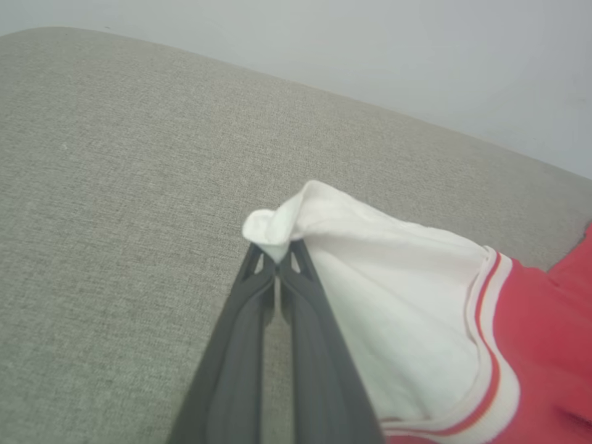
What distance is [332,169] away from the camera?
258 millimetres

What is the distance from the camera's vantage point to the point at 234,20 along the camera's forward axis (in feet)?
1.677

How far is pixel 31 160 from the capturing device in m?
0.184

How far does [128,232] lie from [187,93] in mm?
176

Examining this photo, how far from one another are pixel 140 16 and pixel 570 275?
713 millimetres

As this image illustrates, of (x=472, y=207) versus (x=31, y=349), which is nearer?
(x=31, y=349)

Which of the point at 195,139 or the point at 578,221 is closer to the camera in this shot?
the point at 195,139

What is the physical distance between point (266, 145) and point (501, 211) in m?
0.230

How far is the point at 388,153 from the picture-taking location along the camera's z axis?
306 mm

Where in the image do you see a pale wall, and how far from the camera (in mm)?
(450,61), 537 mm

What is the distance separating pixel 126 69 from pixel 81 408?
1.000 ft

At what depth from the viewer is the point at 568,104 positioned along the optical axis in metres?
0.577

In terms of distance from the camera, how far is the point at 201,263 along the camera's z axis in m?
0.170

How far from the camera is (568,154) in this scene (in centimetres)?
65.5

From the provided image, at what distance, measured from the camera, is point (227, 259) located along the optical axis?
0.576ft

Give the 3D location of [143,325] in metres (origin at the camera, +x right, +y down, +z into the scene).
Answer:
(-0.073, 0.050, 0.144)

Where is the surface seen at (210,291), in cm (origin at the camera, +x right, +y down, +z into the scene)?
(-4.6, 3.7, 16.2)

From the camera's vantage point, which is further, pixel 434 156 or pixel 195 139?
pixel 434 156
